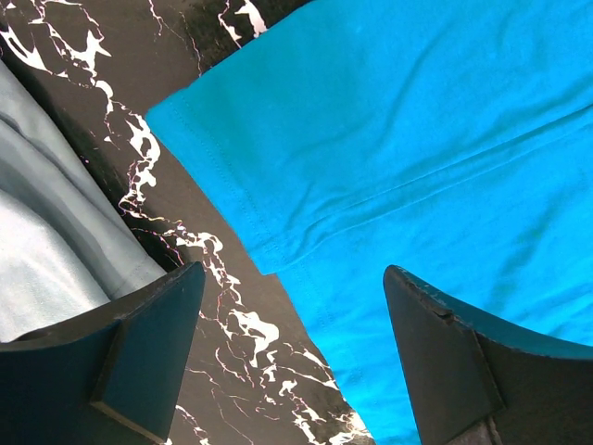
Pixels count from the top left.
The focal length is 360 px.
To line the gripper up with the cloth located at column 410, row 134, it needs to move 0.060 meters right.
The forward distance from the fingertips along the gripper's pointing direction to the cloth located at column 410, row 134 is 0.074 meters.
